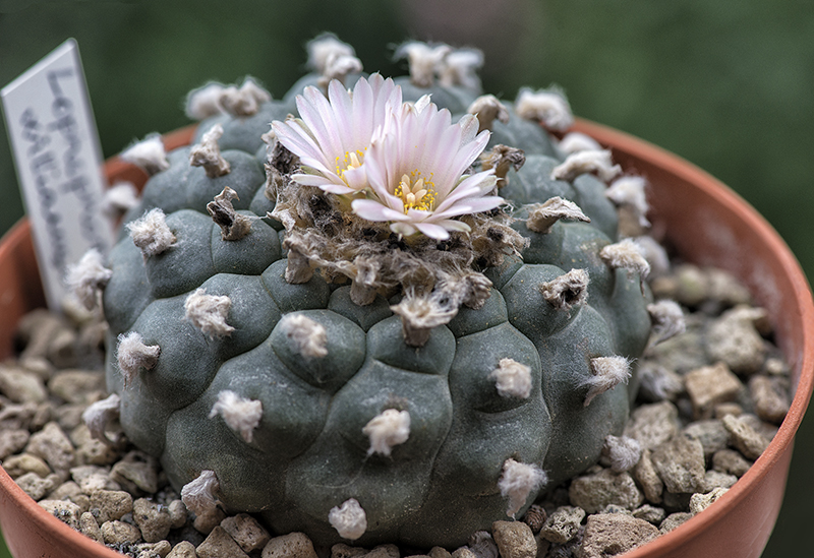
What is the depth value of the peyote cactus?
Approximately 180 mm.
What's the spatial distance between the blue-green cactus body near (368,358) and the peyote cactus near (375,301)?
The distance is about 9 mm.
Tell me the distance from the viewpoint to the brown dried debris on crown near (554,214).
186 mm from the camera.
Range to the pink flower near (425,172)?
Maybe 181 mm.
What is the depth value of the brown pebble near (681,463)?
Roughly 199 mm.
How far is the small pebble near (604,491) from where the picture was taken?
Looks like 195 mm.
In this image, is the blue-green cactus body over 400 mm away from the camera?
No
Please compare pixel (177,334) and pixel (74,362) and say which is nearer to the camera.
Going with pixel (177,334).
